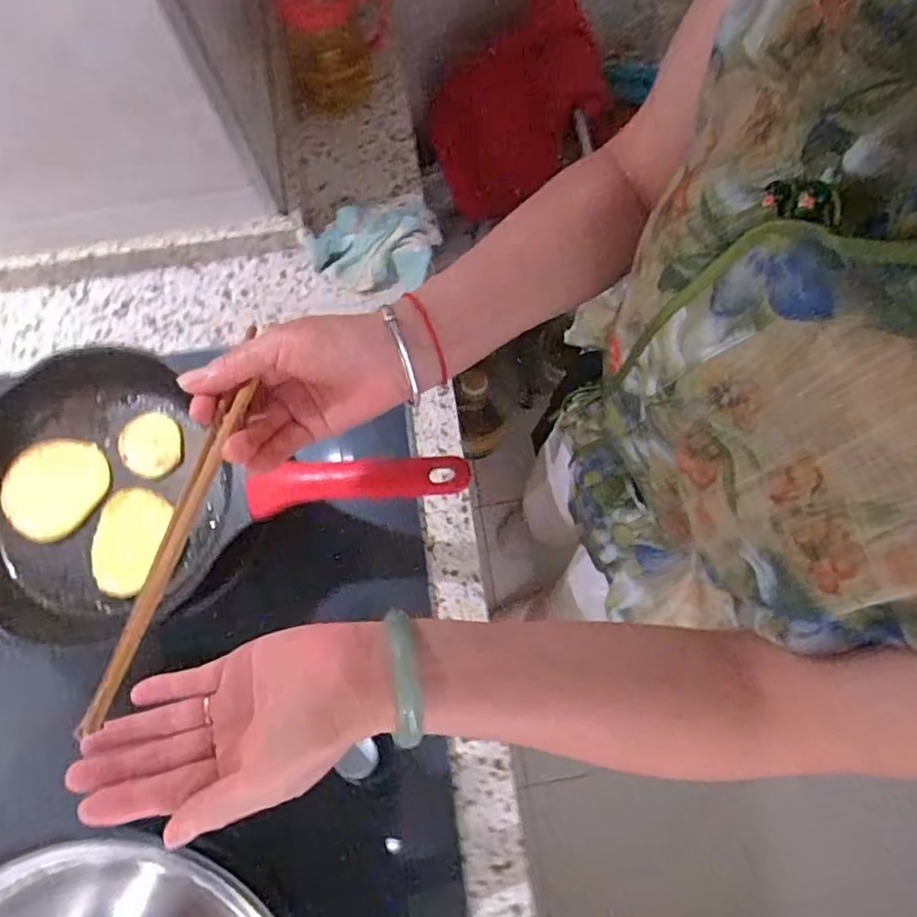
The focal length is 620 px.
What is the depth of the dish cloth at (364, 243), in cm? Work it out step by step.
Opposite edges: (304, 240), (441, 240)
True span ≈ 15.2 cm
Span in the image = 441 - 304 = 137 px
Distance = focal length × true span / span in the image = 620 × 15.2 / 137 = 68.8 cm
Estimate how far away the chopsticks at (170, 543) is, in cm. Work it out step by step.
Opposite edges: (243, 387), (82, 738)
True span ≈ 20.5 cm
Span in the image = √((243 - 82)² + (738 - 387)²) = 386 px
Distance = focal length × true span / span in the image = 620 × 20.5 / 386 = 32.9 cm
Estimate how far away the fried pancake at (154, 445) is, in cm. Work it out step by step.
Opposite edges: (151, 411), (151, 479)
True span ≈ 6.3 cm
Span in the image = 479 - 411 = 68 px
Distance = focal length × true span / span in the image = 620 × 6.3 / 68 = 57.4 cm
